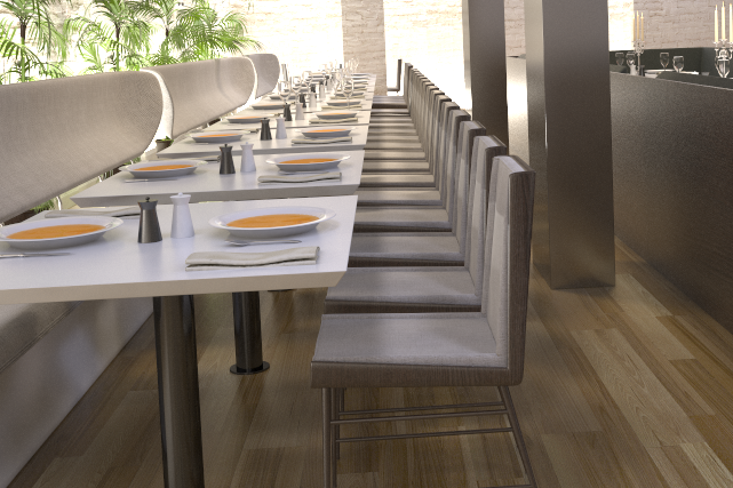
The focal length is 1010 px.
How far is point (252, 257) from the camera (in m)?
2.198
